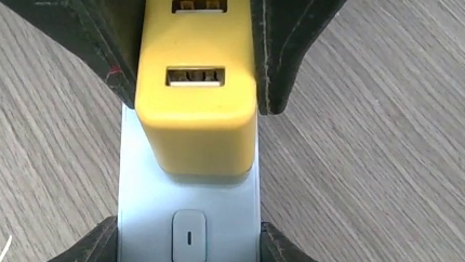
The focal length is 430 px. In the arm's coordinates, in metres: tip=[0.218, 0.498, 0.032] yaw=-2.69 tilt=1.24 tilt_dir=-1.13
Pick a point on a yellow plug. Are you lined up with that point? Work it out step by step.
Yellow plug: at (196, 106)
Going straight down, the gripper lands at: (191, 233)
Gap right in the picture ≈ -0.001 m
Gap up in the picture ≈ 0.009 m
Picture right, in the arm's axes = (cos(yaw), sin(yaw)) = (cos(-2.69), sin(-2.69)) = (-0.900, -0.436)
Picture up, in the arm's axes = (-sin(yaw), cos(yaw)) = (0.436, -0.900)
Move = gap right · picture right + gap up · picture up = -0.001 · (-0.900, -0.436) + 0.009 · (0.436, -0.900) = (0.005, -0.008) m
Goal = tip + move = (0.218, 0.498) + (0.005, -0.008) = (0.223, 0.490) m
Length of the move = √(0.005² + (-0.008)²) = 0.009 m
Lined up (within 0.02 m)? 0.009 < 0.02, so yes
